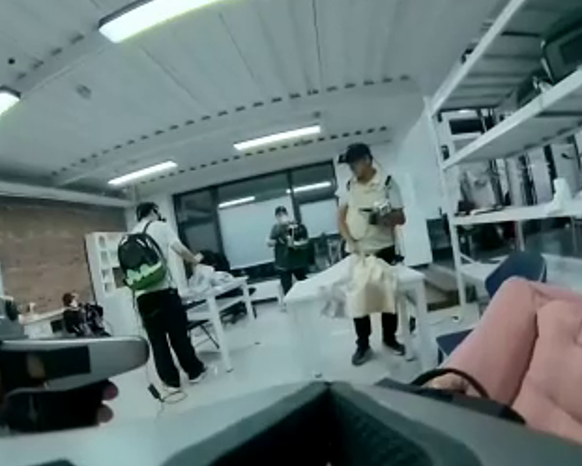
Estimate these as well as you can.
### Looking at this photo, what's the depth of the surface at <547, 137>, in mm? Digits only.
1250

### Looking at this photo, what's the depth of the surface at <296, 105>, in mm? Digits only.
3535

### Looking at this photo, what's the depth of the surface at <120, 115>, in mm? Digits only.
3091

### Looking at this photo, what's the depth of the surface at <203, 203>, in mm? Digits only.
5182

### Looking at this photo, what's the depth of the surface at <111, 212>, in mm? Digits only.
5534

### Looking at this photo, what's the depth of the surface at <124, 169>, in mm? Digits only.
4384

